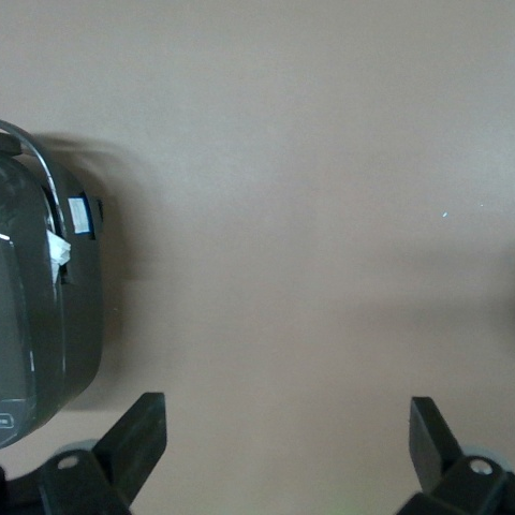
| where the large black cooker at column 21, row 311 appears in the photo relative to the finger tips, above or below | Above. |
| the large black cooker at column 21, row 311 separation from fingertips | 40.6 cm. |
